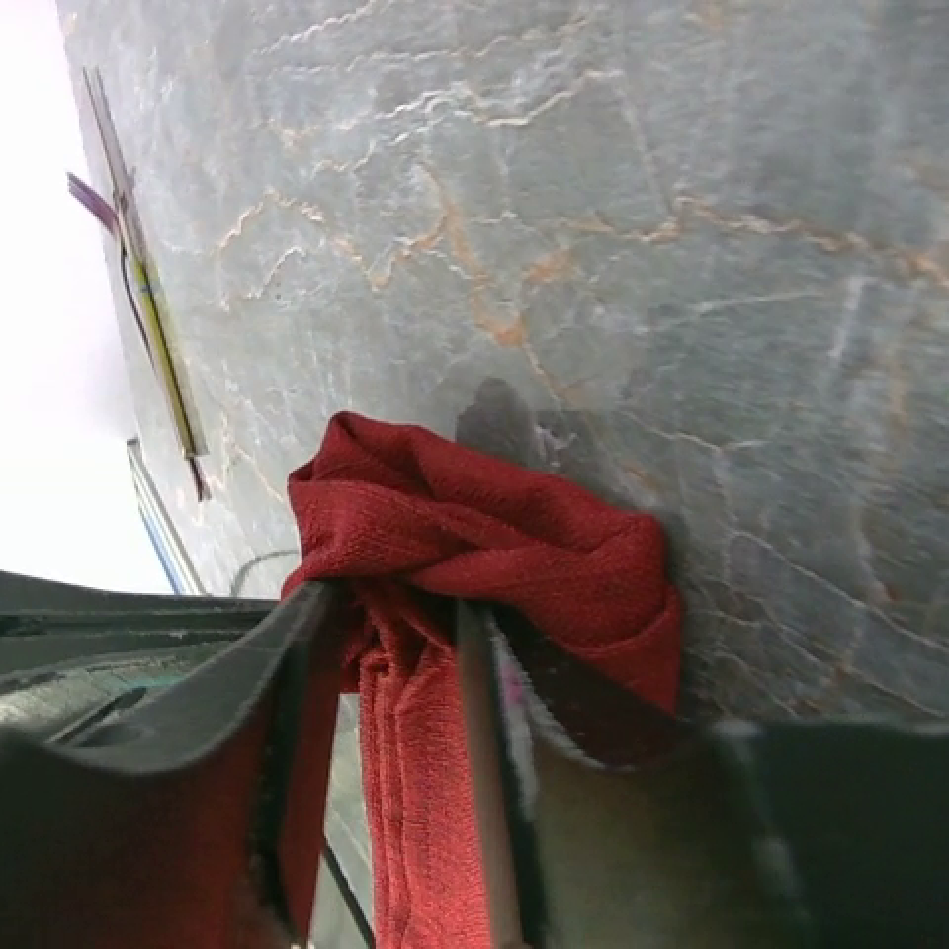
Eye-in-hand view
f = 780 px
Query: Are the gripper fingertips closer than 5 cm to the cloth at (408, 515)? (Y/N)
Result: Y
